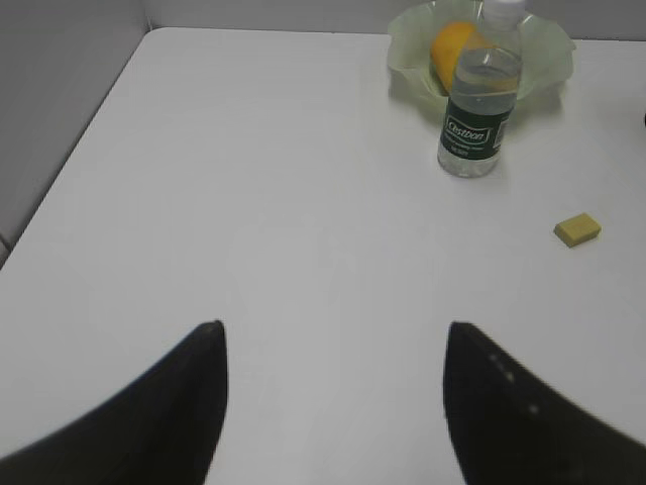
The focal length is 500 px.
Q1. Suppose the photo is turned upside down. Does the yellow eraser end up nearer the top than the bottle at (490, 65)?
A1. yes

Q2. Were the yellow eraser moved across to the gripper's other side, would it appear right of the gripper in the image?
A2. no

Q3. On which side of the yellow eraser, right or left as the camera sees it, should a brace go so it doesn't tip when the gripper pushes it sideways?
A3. right

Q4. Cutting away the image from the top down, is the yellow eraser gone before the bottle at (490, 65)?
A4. no

